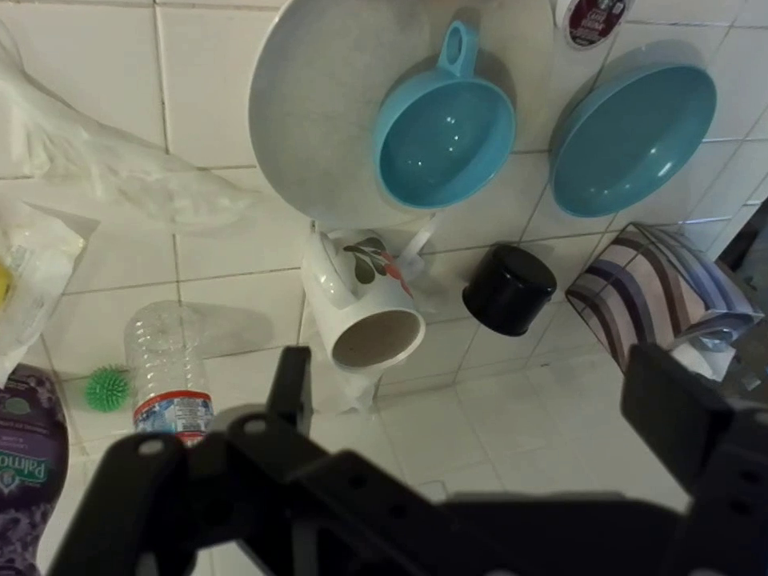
Operator: If a hand at the photo's centre reaches for the pot located at (510, 290), does it go left or right?
Robot: Right.
Operator: If one sentence says the striped tissue box located at (642, 297) is not left of centre and another says the striped tissue box located at (642, 297) is not right of centre, which sentence is correct, the first or the second?
Robot: The first.
